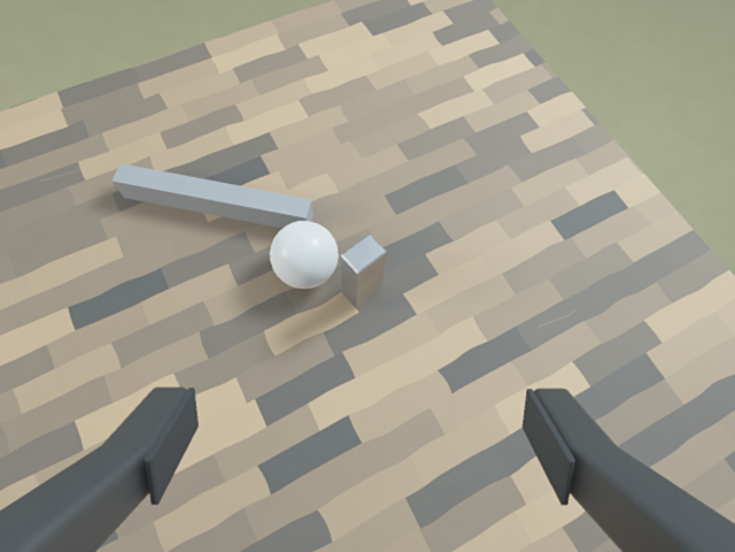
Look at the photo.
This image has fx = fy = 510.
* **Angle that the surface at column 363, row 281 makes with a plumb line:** 0 degrees
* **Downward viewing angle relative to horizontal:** 66 degrees
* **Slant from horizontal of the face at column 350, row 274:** 89 degrees
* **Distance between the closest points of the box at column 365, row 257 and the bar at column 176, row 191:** 0.046 metres
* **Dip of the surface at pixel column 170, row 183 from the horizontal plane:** 0 degrees
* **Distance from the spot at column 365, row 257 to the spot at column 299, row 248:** 0.041 metres
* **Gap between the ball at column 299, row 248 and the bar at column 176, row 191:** 0.006 metres
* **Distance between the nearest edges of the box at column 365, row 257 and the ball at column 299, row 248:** 0.008 metres
